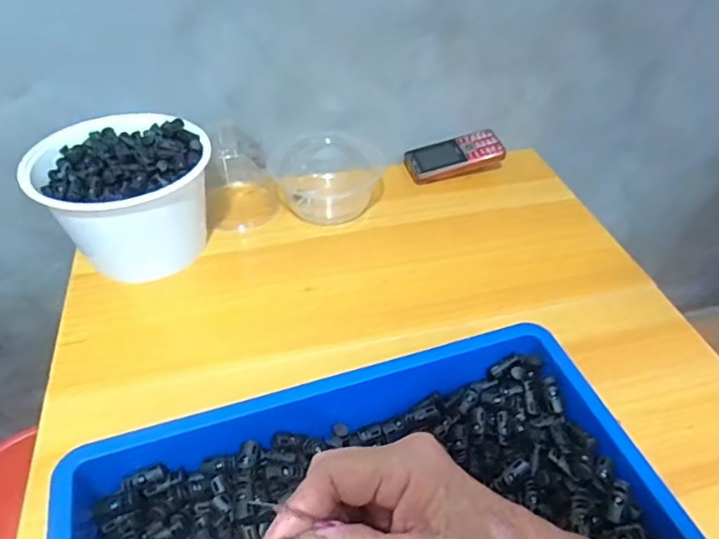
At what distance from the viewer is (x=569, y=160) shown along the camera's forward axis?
2.748 ft

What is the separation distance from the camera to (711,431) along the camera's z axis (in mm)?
442

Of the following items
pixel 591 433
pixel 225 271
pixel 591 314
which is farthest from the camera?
pixel 225 271

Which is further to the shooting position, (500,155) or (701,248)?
(701,248)

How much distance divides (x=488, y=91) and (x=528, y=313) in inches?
13.26

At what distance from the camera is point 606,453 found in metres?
0.367

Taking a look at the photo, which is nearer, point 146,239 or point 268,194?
point 146,239

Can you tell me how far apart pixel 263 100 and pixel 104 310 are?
291 mm

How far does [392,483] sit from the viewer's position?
0.253 meters

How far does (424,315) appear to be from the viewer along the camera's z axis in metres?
0.550

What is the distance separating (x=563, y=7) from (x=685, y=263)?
69.0cm

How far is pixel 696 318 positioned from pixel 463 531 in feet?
3.855

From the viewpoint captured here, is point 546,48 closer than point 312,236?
No

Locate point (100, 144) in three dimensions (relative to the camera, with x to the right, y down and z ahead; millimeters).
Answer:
(-264, -128, 575)

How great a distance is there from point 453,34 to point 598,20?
21.5 centimetres

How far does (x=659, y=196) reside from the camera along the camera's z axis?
93.7 cm

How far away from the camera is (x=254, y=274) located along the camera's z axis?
23.32 inches

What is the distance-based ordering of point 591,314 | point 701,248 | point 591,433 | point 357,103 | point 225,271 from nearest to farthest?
point 591,433 → point 591,314 → point 225,271 → point 357,103 → point 701,248

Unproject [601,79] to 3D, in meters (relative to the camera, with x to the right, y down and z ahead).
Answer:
(0.349, -0.275, 0.759)

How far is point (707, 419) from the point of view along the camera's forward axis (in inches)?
17.74

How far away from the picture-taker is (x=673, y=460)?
42.8cm

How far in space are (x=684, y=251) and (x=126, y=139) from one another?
101.4 centimetres

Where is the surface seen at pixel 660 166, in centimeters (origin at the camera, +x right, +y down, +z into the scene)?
(50.8, -17.4, 88.1)
